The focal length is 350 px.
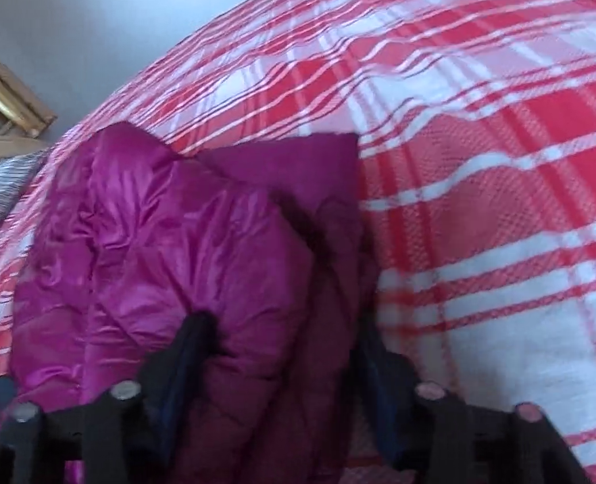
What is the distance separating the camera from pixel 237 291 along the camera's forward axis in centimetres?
10.3

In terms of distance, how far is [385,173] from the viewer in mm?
159

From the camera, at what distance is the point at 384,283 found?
0.418 feet

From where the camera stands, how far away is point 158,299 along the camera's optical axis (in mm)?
115

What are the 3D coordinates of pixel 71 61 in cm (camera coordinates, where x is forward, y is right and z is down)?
(160.1, -134.3, -108.5)

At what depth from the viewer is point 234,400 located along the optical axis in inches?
3.33

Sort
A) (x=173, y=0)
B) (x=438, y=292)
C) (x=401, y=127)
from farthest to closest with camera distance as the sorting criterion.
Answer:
(x=173, y=0)
(x=401, y=127)
(x=438, y=292)

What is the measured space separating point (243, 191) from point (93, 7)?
83.10 inches

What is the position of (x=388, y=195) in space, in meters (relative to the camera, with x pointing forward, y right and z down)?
(0.151, 0.040, -0.020)

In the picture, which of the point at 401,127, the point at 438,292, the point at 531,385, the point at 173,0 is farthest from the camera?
the point at 173,0

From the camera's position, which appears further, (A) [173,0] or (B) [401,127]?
(A) [173,0]

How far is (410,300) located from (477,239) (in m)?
0.033

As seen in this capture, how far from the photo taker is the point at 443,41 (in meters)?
0.199

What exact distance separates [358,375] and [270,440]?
31mm

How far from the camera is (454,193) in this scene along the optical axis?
5.22 inches

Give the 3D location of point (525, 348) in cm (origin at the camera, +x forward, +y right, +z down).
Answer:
(8.7, 6.8, 3.2)

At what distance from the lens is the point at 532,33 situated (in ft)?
0.519

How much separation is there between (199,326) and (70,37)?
225.1 centimetres

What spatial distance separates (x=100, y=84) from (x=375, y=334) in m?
2.251

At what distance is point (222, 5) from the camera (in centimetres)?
150.9

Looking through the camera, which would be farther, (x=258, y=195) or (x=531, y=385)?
(x=258, y=195)
